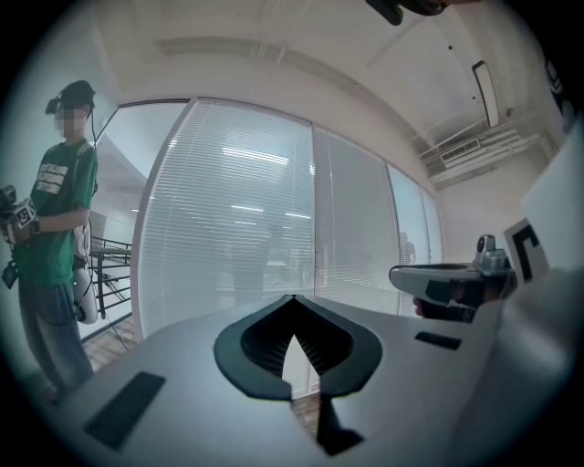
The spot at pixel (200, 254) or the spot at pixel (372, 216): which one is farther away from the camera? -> Out of the spot at pixel (200, 254) and the spot at pixel (372, 216), the one further from the camera is the spot at pixel (372, 216).
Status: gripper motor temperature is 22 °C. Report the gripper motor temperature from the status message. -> The gripper motor temperature is 22 °C.
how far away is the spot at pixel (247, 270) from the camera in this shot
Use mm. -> Seen from the camera, the spot at pixel (247, 270) lies at a depth of 735 millimeters.
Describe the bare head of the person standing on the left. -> Not bare; they're wearing dark headgear.
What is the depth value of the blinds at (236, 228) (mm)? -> The blinds at (236, 228) appears at a camera distance of 757 millimeters.
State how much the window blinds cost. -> Can't tell from the photo.
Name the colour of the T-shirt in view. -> The T-shirt is green.
